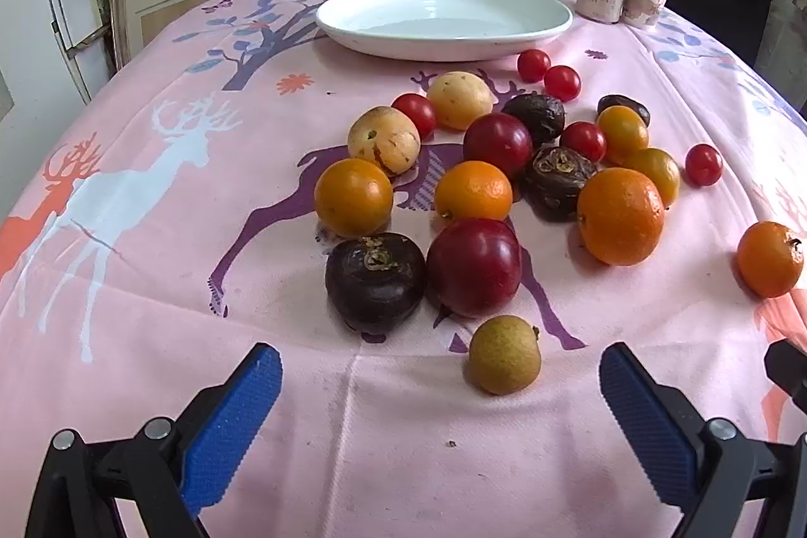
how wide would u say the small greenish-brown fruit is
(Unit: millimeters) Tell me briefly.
Maybe 26 mm.

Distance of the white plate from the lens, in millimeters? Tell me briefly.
Close to 384 mm.

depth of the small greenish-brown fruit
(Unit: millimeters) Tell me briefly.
That's 129 mm.

